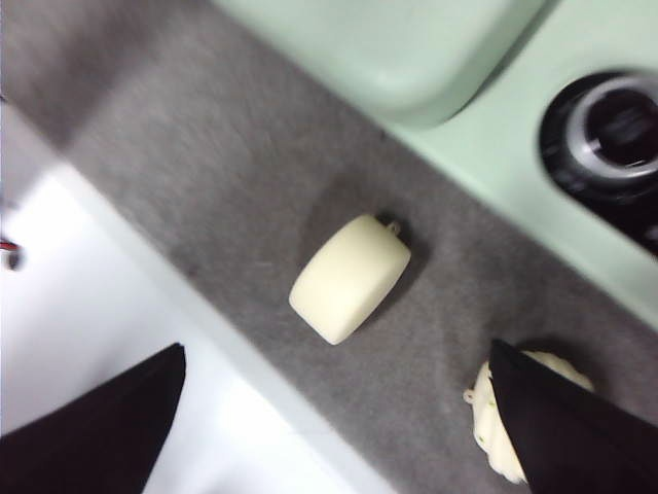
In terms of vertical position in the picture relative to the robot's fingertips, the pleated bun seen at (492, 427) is further down.
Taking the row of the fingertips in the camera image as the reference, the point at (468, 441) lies below it.
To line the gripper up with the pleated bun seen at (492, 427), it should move 6.6 cm to the right and 7.3 cm down.
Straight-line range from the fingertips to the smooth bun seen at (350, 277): 8.9 cm.
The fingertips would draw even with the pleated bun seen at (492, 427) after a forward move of 5.4 cm.
